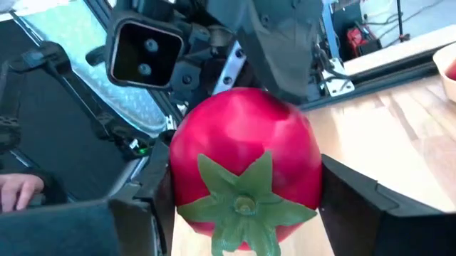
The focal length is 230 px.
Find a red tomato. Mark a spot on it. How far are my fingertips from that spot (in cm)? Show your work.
Where the fingertips would meet: at (249, 166), depth ≈ 10.9 cm
Red tomato: at (241, 124), depth ≈ 8.4 cm
Forward = object depth − fingertip depth = 8.4 − 10.9 = -2.5 cm
Right of the fingertips ≈ -0.6 cm
Down from the fingertips ≈ -2.0 cm
Distance = √(forward² + right² + down²) = √((-2.5)² + (-0.6)² + (-2.0)²) = 3.3 cm
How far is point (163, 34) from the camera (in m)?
0.151
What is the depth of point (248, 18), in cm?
10.4
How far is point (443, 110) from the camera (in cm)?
37.9
